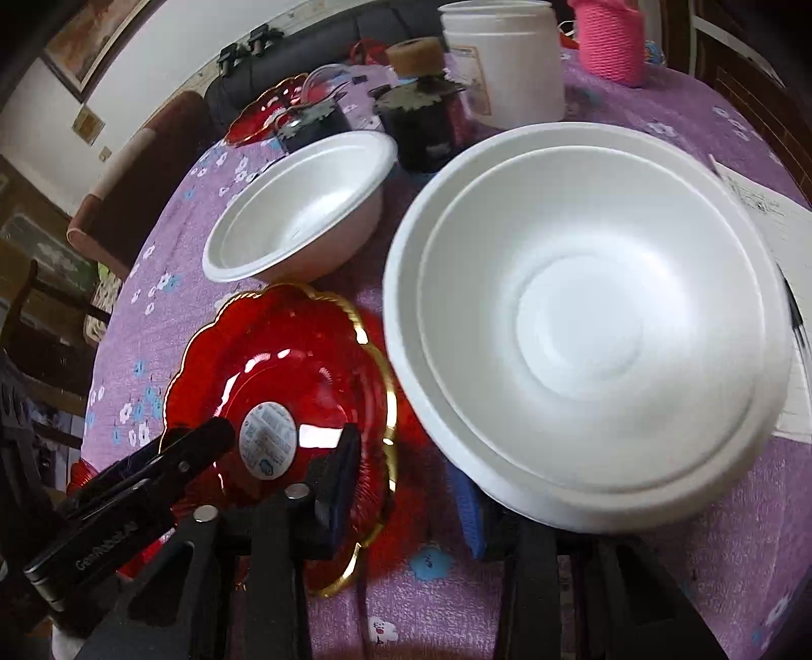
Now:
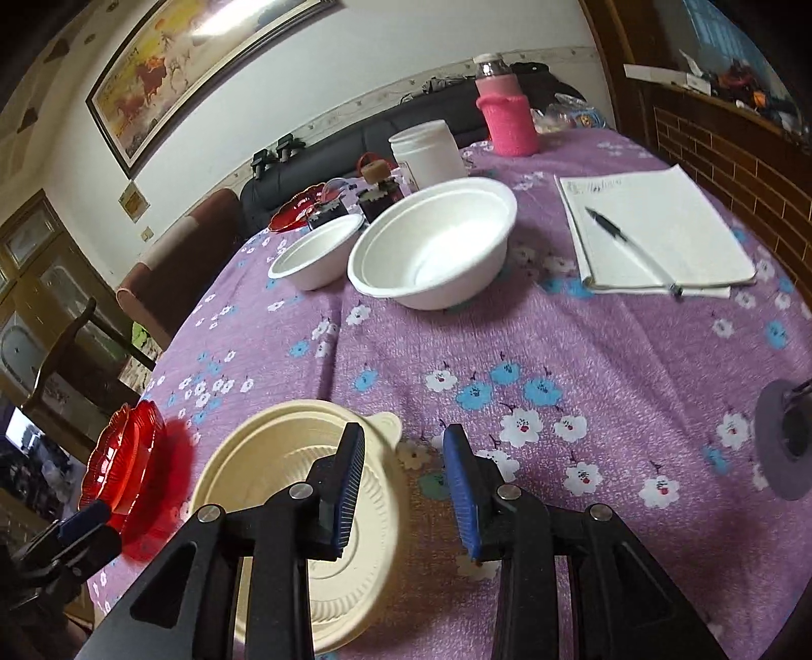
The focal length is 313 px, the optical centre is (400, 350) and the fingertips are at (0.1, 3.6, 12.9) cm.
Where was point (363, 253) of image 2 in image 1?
[418, 261]
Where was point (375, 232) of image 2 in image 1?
[441, 204]
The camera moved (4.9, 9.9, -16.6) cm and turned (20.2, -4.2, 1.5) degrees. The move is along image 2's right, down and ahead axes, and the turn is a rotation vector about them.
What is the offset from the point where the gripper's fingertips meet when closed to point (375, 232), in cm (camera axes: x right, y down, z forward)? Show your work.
Match in image 1: (441, 204)
Lens distortion: small
With the camera's turn undone = (441, 204) rotated by (-20.2, 4.2, -1.5) degrees = (458, 322)
Parallax in y = 322 − 232 = 90 px
Pixels from centre = 322 − 350 = -28 px
Depth = (focal length × move down − pixels from centre × move ahead) ÷ parallax = (313 × 9.9 − (-28) × (-16.6)) ÷ 90 = (3098.7 − 464.8) ÷ 90 = 2633.9 ÷ 90 = 29.3 cm
Right of the camera ≈ -2.5 cm
Down from the camera ≈ -11.7 cm
From the fingertips = (right, down, depth) − fingertips = (-2.5, -11.7, 29.3) − (0.1, 3.6, 12.9) = (-2.6, -15.3, 16.4) cm
Between the fingers? no
